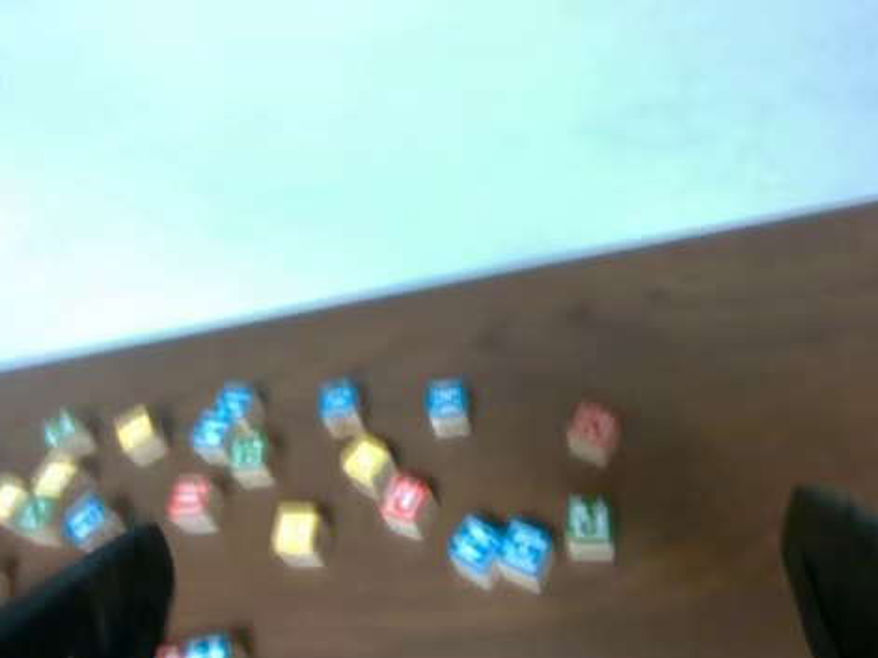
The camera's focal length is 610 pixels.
The distance between the lens and the blue block @ (526, 548) is 41.4 centimeters.
To grasp the blue block @ (526, 548), the jaws have to slide right.
